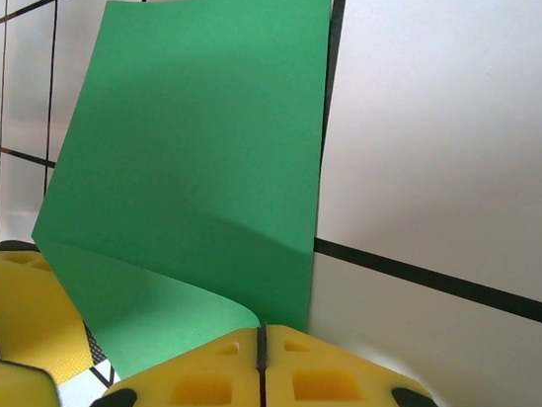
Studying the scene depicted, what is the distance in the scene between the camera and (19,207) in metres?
0.272

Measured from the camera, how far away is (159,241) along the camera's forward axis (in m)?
0.139

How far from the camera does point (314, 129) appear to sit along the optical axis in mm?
110

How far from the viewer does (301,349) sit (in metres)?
0.079

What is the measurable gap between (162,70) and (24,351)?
113mm

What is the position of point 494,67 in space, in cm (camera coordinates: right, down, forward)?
(4.6, -2.8, 8.2)

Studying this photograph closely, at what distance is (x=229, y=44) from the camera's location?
0.128m

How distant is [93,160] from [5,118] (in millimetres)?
197

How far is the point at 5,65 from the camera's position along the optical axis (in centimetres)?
29.0

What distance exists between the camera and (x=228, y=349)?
0.259 feet

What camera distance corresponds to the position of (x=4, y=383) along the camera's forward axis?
3.00 inches

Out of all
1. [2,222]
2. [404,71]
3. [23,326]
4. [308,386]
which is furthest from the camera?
[2,222]

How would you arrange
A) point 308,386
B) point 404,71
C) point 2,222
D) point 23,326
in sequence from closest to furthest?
point 308,386 → point 404,71 → point 23,326 → point 2,222

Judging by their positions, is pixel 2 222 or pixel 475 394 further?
pixel 2 222

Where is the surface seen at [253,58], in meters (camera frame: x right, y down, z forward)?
(-0.006, -0.046, 0.123)

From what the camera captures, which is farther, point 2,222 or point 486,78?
point 2,222

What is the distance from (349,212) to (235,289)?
0.149 feet

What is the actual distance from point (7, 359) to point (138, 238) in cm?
6.3

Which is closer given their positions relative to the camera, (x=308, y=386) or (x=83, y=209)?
(x=308, y=386)

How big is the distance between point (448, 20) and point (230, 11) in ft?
0.236

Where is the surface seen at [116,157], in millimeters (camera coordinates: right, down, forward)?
(-61, -18, 151)

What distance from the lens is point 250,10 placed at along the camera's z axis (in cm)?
12.5
